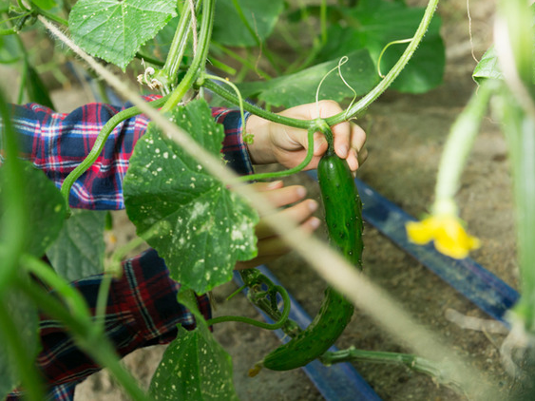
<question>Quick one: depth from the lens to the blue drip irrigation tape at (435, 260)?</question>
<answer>100.3 centimeters</answer>
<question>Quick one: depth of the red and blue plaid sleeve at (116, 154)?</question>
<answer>82.3 centimeters</answer>
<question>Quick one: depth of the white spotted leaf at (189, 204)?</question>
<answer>62.3 centimeters</answer>
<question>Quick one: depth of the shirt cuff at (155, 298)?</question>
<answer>83.2 centimeters</answer>
